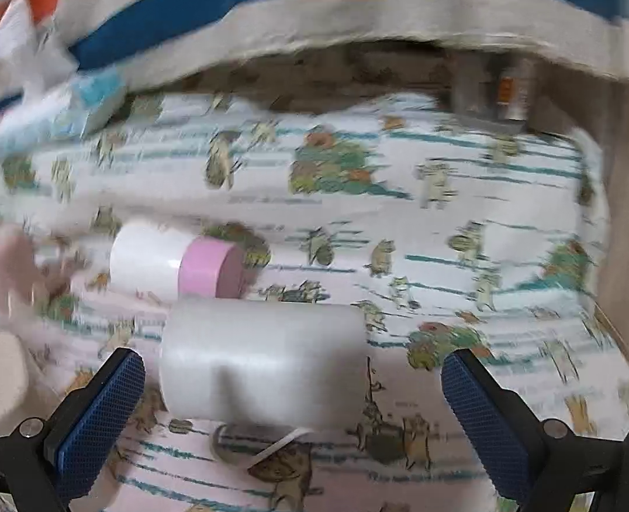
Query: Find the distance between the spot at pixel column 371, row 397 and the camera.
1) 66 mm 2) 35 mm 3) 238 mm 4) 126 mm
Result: 3)
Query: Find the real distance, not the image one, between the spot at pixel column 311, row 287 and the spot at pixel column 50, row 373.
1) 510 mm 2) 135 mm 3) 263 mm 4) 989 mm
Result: 3)
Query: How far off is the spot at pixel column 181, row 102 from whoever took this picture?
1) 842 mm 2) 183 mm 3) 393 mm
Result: 3)
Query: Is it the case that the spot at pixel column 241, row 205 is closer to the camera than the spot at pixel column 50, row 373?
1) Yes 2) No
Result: 2)
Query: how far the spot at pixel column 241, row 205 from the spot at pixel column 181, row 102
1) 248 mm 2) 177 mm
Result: 2)
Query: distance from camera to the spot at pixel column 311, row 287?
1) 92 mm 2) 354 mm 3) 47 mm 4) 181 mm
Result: 2)
